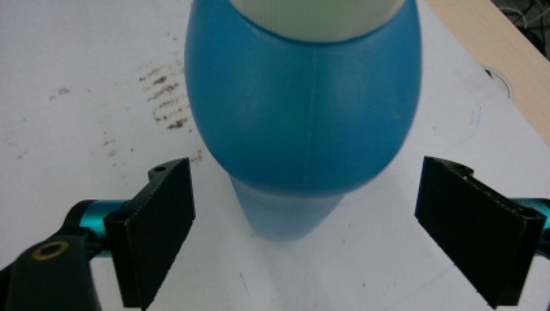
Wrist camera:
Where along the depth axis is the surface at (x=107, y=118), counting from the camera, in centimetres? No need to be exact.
23
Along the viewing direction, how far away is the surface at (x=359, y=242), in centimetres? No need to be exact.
20
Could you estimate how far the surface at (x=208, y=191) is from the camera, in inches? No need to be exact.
8
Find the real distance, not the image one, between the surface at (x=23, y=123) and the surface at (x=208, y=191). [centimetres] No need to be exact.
16
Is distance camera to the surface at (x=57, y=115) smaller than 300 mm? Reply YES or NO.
YES
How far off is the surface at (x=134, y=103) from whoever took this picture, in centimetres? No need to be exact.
23
